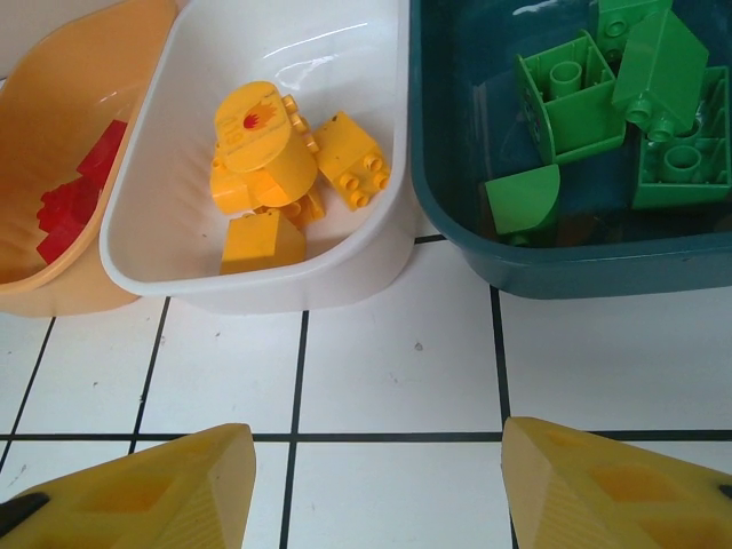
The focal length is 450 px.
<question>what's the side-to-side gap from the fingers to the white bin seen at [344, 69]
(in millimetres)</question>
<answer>Left by 18 mm</answer>
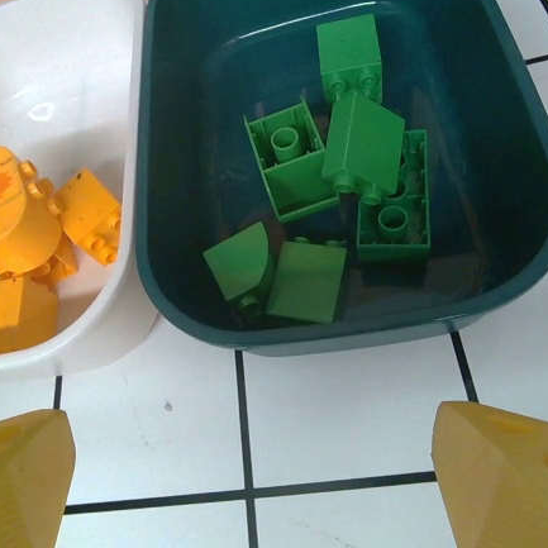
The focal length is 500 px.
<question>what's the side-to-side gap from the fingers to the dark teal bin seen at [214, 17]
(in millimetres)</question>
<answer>Left by 18 mm</answer>
